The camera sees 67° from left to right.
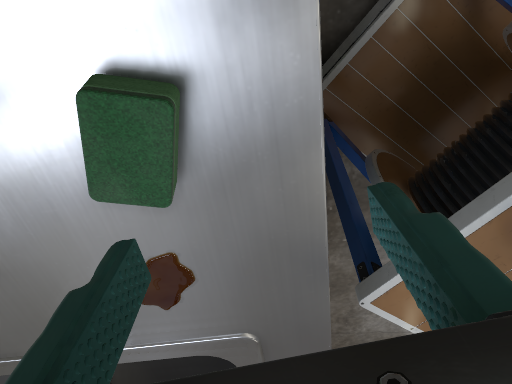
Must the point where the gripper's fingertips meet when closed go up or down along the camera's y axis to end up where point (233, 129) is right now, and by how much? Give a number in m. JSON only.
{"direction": "up", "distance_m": 0.066}

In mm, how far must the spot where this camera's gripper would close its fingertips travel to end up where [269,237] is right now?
230

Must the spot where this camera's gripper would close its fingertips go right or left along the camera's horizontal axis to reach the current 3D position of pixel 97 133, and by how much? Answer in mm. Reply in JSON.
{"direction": "left", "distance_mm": 110}

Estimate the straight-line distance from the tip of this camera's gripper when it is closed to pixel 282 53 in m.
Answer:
0.166

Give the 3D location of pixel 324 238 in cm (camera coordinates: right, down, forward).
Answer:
(6.8, 4.6, 38.2)

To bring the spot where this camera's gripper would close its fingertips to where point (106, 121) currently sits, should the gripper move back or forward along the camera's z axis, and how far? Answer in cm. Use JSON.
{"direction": "forward", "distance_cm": 11.2}

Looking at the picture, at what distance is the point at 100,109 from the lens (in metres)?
0.258

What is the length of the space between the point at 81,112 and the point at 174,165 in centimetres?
7.5

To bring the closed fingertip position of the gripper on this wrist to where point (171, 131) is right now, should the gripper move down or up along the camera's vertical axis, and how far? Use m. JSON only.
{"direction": "up", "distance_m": 0.059}

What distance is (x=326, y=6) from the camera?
109.5 cm

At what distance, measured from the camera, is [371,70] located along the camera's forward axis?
1.056m

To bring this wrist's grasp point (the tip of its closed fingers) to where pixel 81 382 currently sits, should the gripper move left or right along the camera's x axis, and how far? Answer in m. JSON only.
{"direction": "left", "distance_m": 0.044}

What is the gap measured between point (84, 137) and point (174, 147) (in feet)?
0.204

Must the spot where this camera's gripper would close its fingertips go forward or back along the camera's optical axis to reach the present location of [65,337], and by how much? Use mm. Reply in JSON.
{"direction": "back", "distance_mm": 49}

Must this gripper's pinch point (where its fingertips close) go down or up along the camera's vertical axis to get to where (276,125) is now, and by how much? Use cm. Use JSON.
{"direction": "up", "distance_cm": 6.9}

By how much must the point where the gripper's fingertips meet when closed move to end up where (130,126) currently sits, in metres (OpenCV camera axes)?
(-0.086, -0.062, 0.115)

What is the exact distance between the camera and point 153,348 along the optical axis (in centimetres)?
48.6

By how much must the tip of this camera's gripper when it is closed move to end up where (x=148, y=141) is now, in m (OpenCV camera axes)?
(-0.076, -0.053, 0.122)

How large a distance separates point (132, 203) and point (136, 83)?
3.72 inches

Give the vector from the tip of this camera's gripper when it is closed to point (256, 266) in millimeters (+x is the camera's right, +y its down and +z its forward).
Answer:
(1, 62, 253)
